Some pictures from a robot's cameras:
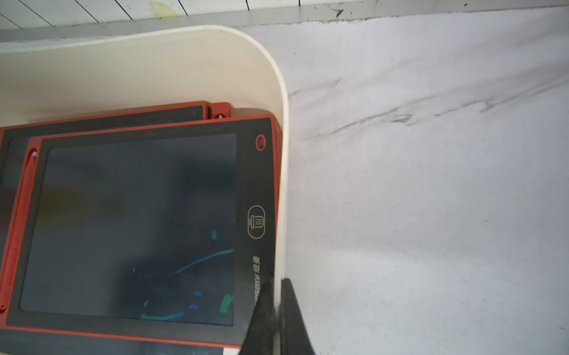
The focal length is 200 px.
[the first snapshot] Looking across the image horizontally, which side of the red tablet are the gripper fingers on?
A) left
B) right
B) right

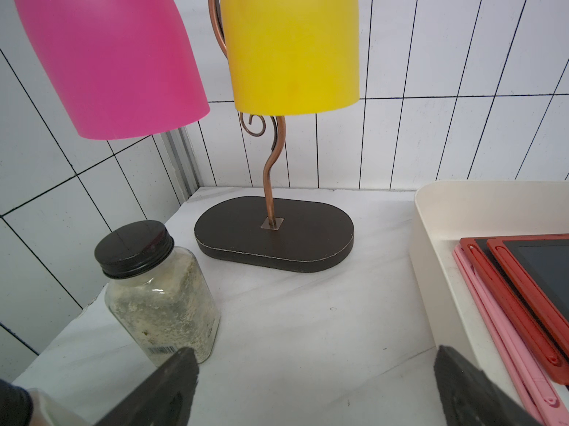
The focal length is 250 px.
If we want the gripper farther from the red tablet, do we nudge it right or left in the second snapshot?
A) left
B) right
A) left

